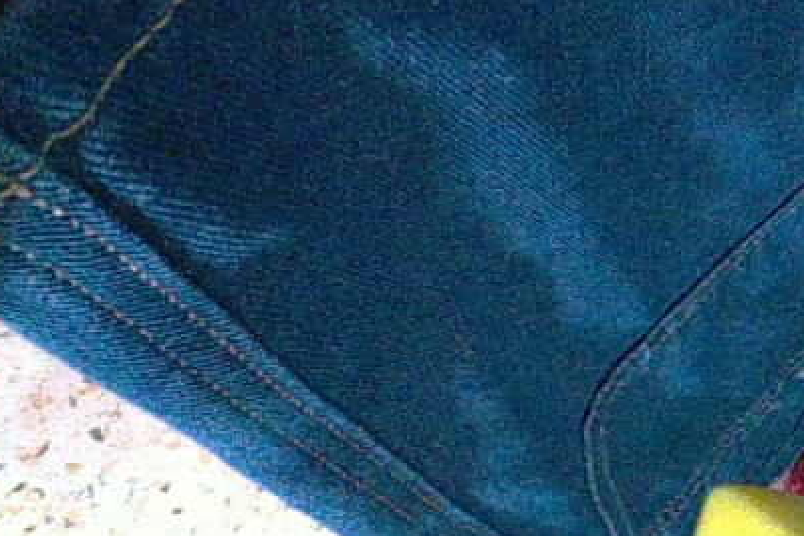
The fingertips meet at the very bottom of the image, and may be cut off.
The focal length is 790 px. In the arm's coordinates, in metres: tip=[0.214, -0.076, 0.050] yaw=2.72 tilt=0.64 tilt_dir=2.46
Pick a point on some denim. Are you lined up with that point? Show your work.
Denim: at (444, 125)
Going straight down, the gripper lands at: (193, 386)
Gap right in the picture ≈ 0.051 m
Gap up in the picture ≈ 0.023 m
Picture right, in the arm's axes = (cos(yaw), sin(yaw)) = (cos(2.72), sin(2.72)) = (-0.912, 0.409)
Picture up, in the arm's axes = (-sin(yaw), cos(yaw)) = (-0.409, -0.912)
Move = gap right · picture right + gap up · picture up = 0.051 · (-0.912, 0.409) + 0.023 · (-0.409, -0.912) = (-0.056, 0.000) m
Target = tip + move = (0.214, -0.076) + (-0.056, 0.000) = (0.158, -0.076) m
Distance to move = √((-0.056)² + 0.000²) = 0.056 m
Lined up (within 0.02 m)? 0.056 ≥ 0.02, so no
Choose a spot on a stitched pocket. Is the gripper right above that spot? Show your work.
Stitched pocket: at (708, 393)
Going straight down, the gripper lands at: (193, 386)
Gap right in the picture ≈ 0.188 m
Gap up in the picture ≈ -0.118 m
Picture right, in the arm's axes = (cos(yaw), sin(yaw)) = (cos(2.72), sin(2.72)) = (-0.912, 0.409)
Picture up, in the arm's axes = (-sin(yaw), cos(yaw)) = (-0.409, -0.912)
Move = gap right · picture right + gap up · picture up = 0.188 · (-0.912, 0.409) + (-0.118) · (-0.409, -0.912) = (-0.123, 0.185) m
Target = tip + move = (0.214, -0.076) + (-0.123, 0.185) = (0.091, 0.109) m
Distance to move = √((-0.123)² + 0.185²) = 0.222 m
Lined up (within 0.02 m)? 0.222 ≥ 0.02, so no
